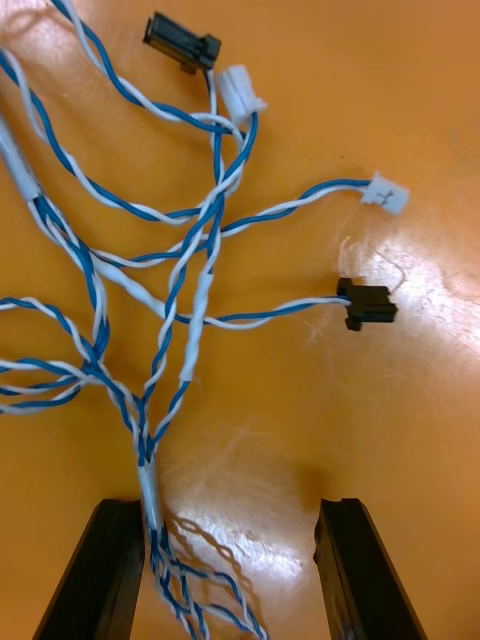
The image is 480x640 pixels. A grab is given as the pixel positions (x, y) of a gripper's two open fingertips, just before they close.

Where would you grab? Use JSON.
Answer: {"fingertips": [[339, 353], [352, 245]]}

